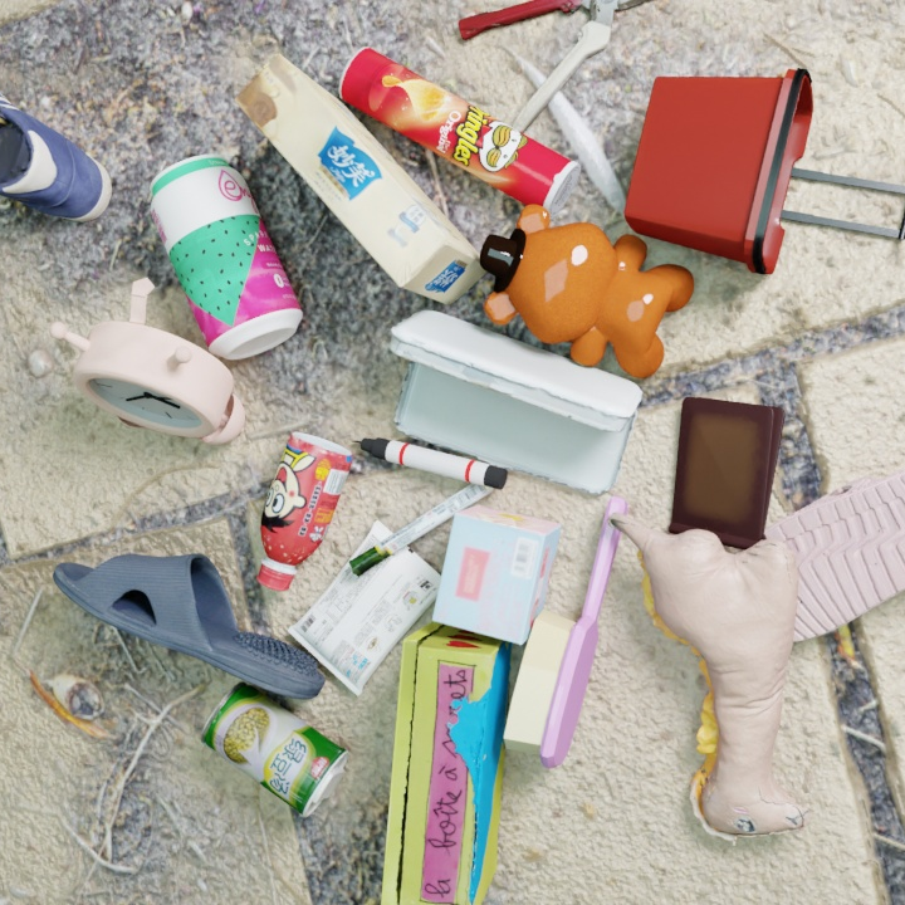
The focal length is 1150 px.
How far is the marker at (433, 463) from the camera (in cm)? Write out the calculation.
Opposite edges: (360, 442), (507, 480)
Actual span parallel to the image plane ≈ 13.2 cm
Span in the image = √((507 − 360)² + (480 − 442)²) = 152 px
Distance from the camera = focal length × actual span ÷ span in the image = 1150 × 13.2 ÷ 152 = 99.9 cm
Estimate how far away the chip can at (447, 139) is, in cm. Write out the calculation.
Opposite edges: (345, 68), (569, 194)
Actual span parallel to the image plane ≈ 21.8 cm
Span in the image = √((569 − 345)² + (194 − 68)²) = 257 px
Distance from the camera = focal length × actual span ÷ span in the image = 1150 × 21.8 ÷ 257 = 97.5 cm
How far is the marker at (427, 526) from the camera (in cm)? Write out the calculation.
Opposite edges: (351, 570), (485, 486)
Actual span parallel to the image plane ≈ 13.7 cm
Span in the image = √((485 − 351)² + (570 − 486)²) = 158 px
Distance from the camera = focal length × actual span ÷ span in the image = 1150 × 13.7 ÷ 158 = 99.7 cm
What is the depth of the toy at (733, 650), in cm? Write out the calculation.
Opposite edges: (700, 530), (788, 830)
Actual span parallel to the image plane ≈ 25.3 cm
Span in the image = √((788 − 700)² + (830 − 530)²) = 313 px
Distance from the camera = focal length × actual span ÷ span in the image = 1150 × 25.3 ÷ 313 = 93.0 cm
